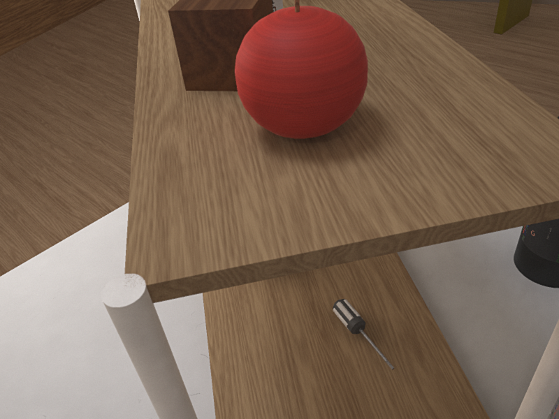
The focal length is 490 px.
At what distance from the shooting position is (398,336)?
51.6cm

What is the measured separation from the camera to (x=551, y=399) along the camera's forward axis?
0.337 metres

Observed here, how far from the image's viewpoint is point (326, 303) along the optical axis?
557 millimetres

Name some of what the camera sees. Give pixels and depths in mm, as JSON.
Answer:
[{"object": "screwdriver", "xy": [354, 322], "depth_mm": 511}, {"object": "cube", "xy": [212, 39], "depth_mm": 320}]

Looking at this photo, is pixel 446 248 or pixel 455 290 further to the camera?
pixel 446 248

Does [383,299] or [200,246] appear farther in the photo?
[383,299]

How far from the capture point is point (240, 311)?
559mm

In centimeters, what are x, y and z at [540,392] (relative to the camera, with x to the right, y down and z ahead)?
(17.9, 12.5, 33.7)

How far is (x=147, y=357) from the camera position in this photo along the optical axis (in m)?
0.223

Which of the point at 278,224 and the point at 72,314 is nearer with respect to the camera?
the point at 278,224

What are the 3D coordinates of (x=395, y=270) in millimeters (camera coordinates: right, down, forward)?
(138, 73, 586)

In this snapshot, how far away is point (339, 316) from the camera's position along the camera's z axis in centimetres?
52.5

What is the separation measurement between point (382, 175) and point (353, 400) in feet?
0.954

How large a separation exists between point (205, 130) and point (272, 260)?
4.82 inches

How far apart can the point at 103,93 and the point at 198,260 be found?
260.8cm

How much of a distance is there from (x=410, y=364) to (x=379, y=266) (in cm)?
13.5

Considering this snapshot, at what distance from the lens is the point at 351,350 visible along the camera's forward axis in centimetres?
50.7

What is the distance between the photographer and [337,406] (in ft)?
1.517
